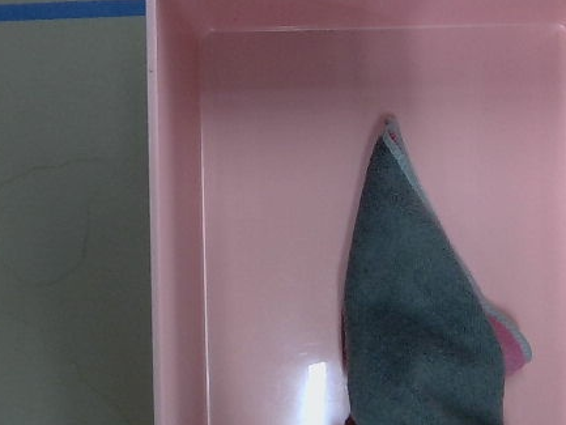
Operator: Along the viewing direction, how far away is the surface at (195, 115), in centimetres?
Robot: Around 34.2 centimetres.
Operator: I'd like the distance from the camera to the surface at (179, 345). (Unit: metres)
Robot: Around 0.294 metres.
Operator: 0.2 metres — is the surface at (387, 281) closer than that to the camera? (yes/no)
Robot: No.
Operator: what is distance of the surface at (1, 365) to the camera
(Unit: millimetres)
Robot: Around 363 millimetres.
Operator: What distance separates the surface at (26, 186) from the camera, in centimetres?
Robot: Around 35.8 centimetres.
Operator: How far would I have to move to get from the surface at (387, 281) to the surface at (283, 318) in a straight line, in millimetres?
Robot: Around 66 millimetres.
